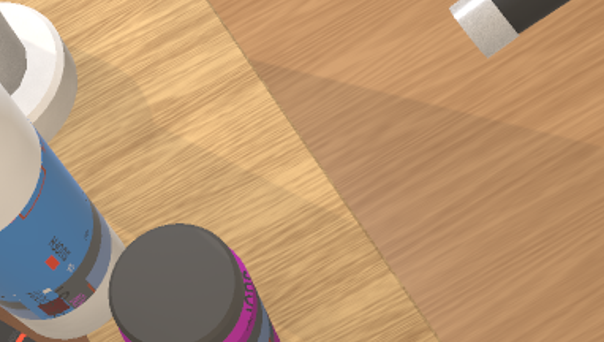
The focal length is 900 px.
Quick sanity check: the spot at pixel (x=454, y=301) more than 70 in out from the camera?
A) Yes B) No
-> B)
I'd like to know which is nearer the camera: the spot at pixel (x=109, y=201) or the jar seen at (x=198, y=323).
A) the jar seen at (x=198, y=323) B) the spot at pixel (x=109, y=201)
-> A)
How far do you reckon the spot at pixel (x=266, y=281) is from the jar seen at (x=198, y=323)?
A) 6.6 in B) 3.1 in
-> A)
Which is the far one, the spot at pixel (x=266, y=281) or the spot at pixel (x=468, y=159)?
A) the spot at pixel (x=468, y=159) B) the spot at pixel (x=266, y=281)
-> A)
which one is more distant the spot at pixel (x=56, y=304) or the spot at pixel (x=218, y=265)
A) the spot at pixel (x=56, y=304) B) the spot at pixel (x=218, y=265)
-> A)
